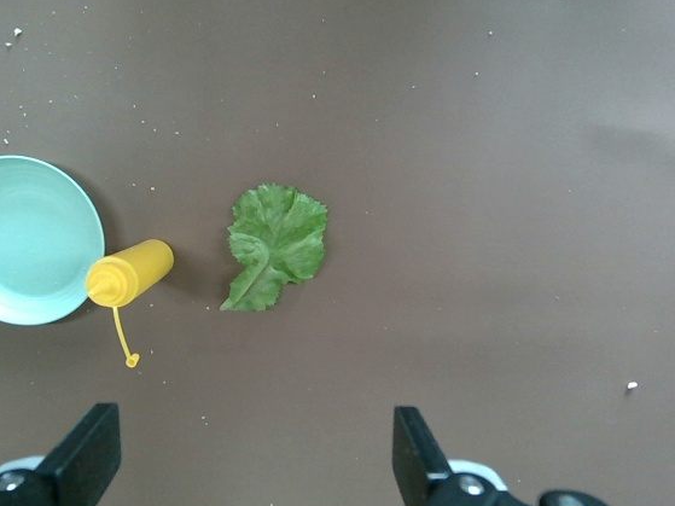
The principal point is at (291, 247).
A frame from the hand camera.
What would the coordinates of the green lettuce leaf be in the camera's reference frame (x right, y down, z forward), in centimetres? [-1.7, -1.7, 54.7]
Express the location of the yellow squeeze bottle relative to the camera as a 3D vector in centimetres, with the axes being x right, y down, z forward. [-15.1, 2.5, 41.2]
